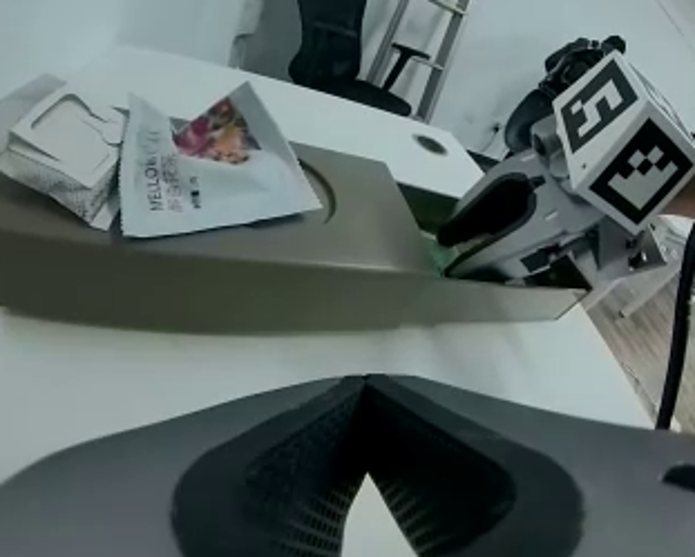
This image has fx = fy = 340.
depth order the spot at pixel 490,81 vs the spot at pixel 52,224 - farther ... the spot at pixel 490,81
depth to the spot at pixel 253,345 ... 20.2 cm
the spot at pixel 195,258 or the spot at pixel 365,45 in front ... the spot at pixel 195,258
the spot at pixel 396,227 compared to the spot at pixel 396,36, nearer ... the spot at pixel 396,227
